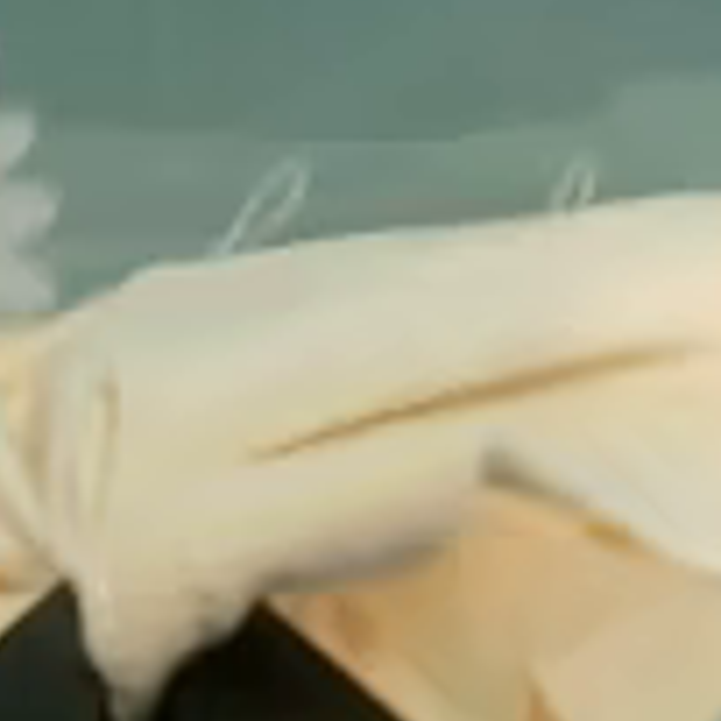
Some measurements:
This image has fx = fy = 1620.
Is the spot at pixel (554, 88) in excess of 0.5 meters from the lens?

no

please estimate depth for the spot at pixel (576, 88)

approximately 0.359 meters

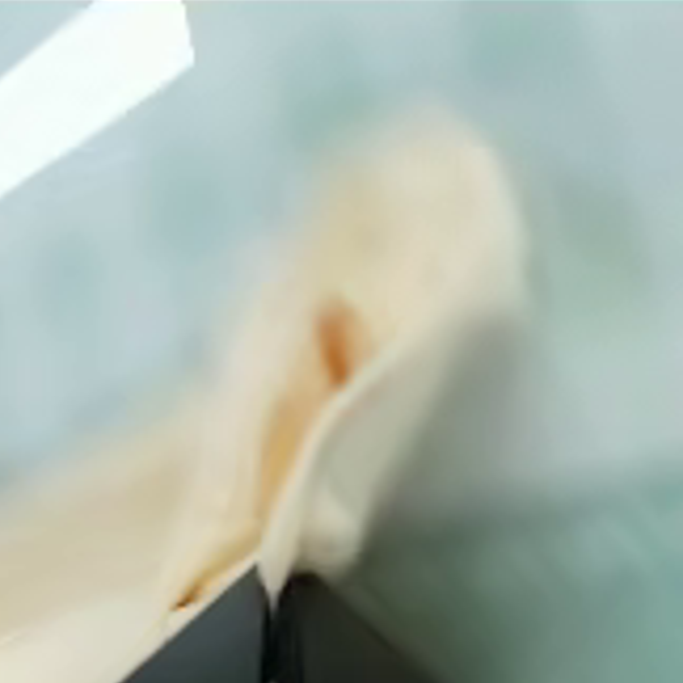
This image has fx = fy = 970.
Is the spot at pixel (276, 99) in excess of 0.2 meters from the lens?

yes

please estimate depth for the spot at pixel (229, 225)

approximately 0.410 meters

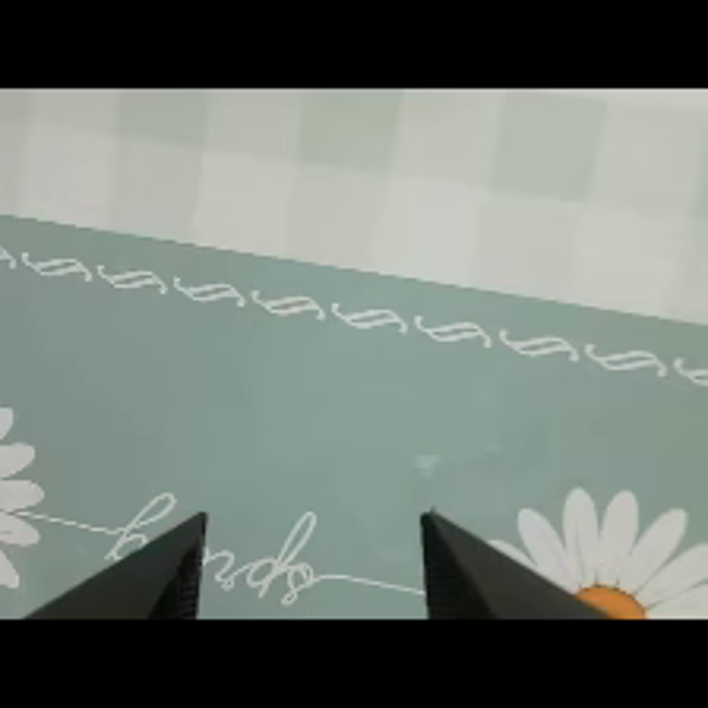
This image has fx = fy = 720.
Is the spot at pixel (561, 128) in excess of 0.64 meters from the lens?

no

please estimate depth for the spot at pixel (137, 365)

approximately 0.324 meters

